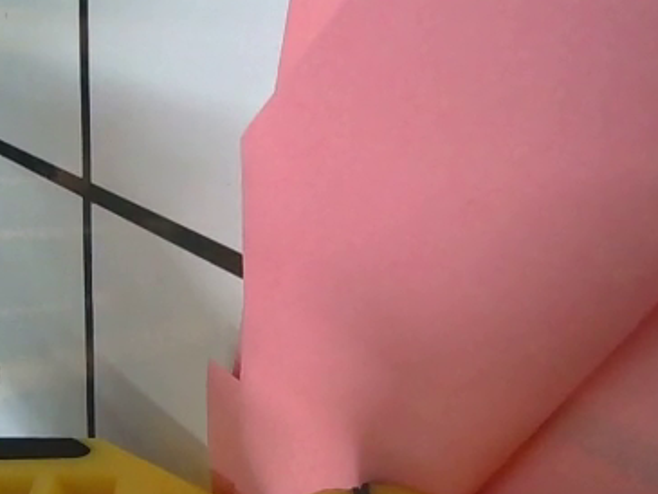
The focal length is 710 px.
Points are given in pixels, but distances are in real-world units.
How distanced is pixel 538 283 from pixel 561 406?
1.4cm

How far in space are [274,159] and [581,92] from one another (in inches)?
1.80

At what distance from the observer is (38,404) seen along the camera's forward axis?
187 mm

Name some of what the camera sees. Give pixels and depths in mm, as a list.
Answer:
- paper [584,150]: 64 mm

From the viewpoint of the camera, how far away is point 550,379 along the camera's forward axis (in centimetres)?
7.1

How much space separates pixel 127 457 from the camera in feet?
0.406

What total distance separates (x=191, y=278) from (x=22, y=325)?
88 millimetres

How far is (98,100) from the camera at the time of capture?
0.453ft

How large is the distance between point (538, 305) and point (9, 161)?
0.149 m

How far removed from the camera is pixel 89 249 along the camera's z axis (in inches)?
5.96

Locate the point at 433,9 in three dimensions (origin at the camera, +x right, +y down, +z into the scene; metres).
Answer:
(0.011, -0.025, 0.076)

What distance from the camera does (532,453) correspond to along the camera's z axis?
7.6 centimetres

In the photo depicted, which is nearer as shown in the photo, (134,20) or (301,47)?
(301,47)

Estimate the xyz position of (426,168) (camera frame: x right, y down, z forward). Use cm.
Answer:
(1.1, -0.8, 7.7)

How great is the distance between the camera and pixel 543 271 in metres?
0.069

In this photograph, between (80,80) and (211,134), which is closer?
(211,134)

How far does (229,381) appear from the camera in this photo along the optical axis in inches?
4.57
